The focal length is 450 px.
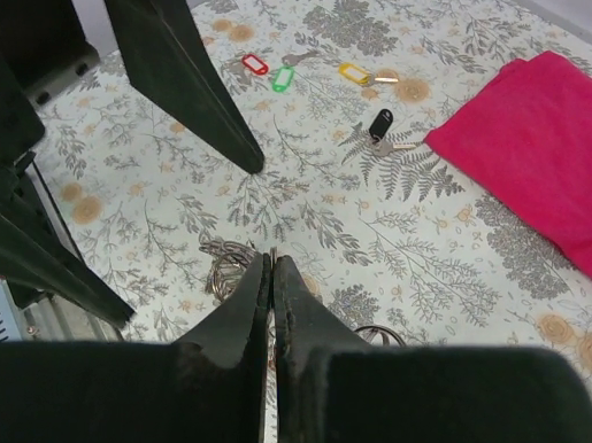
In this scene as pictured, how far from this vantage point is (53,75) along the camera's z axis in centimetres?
16.7

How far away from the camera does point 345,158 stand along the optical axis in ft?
1.83

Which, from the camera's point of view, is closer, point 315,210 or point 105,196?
point 315,210

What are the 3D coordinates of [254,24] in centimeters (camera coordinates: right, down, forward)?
(-6.5, -31.0, 69.3)

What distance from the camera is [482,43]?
0.63 metres

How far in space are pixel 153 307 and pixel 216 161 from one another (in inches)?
7.84

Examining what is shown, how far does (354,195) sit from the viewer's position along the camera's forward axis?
0.53 meters

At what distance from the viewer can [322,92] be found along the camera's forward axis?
613mm

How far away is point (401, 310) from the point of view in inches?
18.31

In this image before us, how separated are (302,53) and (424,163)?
0.828ft

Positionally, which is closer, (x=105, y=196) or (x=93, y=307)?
(x=93, y=307)

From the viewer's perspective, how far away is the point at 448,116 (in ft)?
1.89

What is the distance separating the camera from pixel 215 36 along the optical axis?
68.8 cm

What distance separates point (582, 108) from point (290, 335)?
58.9 centimetres

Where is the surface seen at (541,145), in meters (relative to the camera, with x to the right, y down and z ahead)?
(0.281, -0.088, 0.520)

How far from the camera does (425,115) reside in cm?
57.9

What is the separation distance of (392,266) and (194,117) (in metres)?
0.36

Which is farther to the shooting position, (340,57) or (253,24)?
(253,24)

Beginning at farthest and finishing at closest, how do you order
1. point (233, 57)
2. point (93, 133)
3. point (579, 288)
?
1. point (233, 57)
2. point (93, 133)
3. point (579, 288)

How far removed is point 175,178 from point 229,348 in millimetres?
520

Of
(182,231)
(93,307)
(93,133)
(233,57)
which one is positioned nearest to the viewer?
(93,307)

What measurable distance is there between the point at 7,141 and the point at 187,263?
0.36 m

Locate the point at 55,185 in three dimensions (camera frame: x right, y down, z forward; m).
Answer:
(-0.319, -0.048, 0.580)
